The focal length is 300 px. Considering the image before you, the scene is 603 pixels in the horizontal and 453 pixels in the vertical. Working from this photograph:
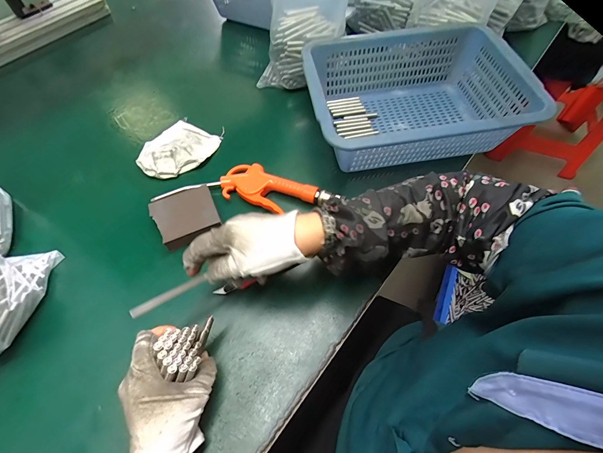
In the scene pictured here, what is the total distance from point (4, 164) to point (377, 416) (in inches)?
27.40

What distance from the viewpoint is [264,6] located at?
1.946ft

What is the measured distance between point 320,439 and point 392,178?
427 millimetres

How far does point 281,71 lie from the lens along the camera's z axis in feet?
1.772

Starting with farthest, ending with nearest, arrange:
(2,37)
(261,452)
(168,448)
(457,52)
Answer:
(2,37)
(457,52)
(261,452)
(168,448)

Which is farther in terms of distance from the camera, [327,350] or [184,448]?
[327,350]

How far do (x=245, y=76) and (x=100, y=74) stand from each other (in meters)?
0.314

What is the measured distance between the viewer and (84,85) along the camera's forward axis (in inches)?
25.02

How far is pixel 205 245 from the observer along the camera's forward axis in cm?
29.1

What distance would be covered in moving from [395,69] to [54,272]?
1.971 ft

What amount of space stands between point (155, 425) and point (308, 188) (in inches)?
11.99

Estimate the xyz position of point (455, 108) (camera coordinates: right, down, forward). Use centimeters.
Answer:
(26.8, -20.5, 52.4)

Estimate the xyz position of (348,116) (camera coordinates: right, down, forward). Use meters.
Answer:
(0.079, -0.186, 0.511)

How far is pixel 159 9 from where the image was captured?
2.417 feet

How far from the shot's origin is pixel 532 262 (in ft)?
0.729

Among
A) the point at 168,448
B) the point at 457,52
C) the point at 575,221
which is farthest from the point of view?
the point at 457,52

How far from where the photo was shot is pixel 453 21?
20.47 inches

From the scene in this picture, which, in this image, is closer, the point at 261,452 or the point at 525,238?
the point at 525,238

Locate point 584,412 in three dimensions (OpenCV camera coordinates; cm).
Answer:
(13.8, 9.1, 14.8)

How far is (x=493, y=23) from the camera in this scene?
54.7 centimetres

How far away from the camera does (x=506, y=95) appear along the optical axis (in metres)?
0.455

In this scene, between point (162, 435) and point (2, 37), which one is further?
point (2, 37)

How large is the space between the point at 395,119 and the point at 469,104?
0.432 feet
